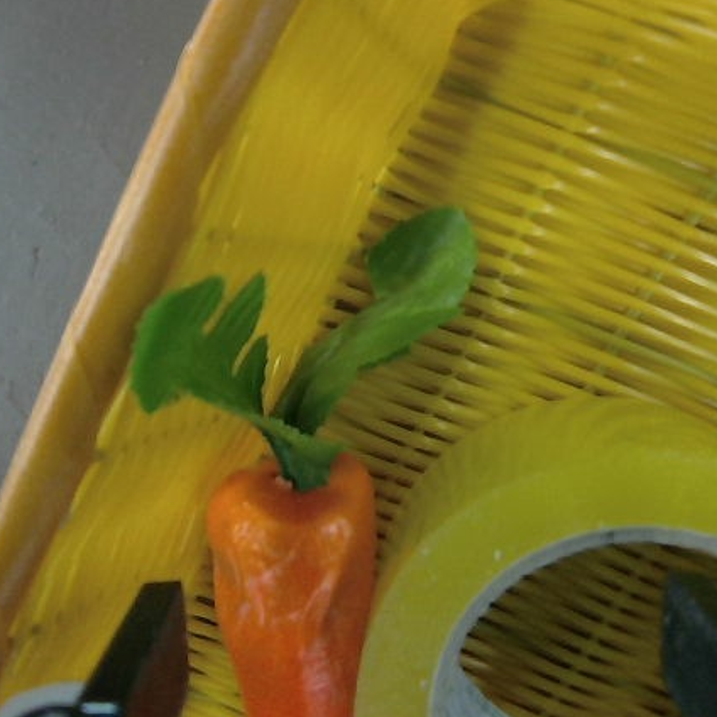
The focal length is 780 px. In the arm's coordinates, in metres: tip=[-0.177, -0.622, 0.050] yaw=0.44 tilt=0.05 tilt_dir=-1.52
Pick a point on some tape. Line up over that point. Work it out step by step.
Tape: pixel (557, 481)
Where the gripper would land: (419, 601)
Error right in the image ≈ 0.025 m
Error up in the image ≈ 0.029 m
Image right, in the arm's axes = (cos(yaw), sin(yaw)) = (cos(0.44), sin(0.44)) = (0.905, 0.426)
Image up, in the arm's axes = (-sin(yaw), cos(yaw)) = (-0.426, 0.905)
Move = error right × image right + error up × image up = 0.025 × (0.905, 0.426) + 0.029 × (-0.426, 0.905) = (0.010, 0.037) m
Goal = tip + move = (-0.177, -0.622) + (0.010, 0.037) = (-0.167, -0.585) m
Length of the move = √(0.010² + 0.037²) = 0.038 m
Lined up before the move (within 0.02 m)? 0.038 ≥ 0.02, so no
